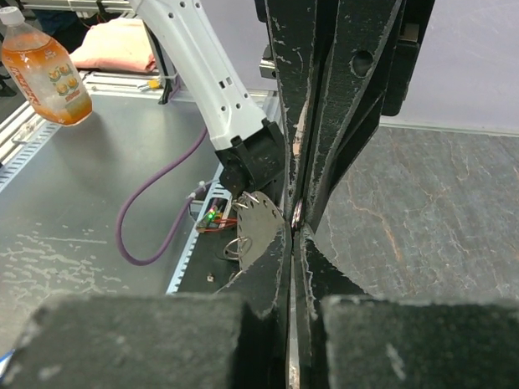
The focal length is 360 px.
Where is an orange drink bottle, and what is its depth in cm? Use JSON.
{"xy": [41, 67], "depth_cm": 59.5}
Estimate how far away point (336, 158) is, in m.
0.16
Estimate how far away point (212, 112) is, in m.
0.42
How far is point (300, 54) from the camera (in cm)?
13.4
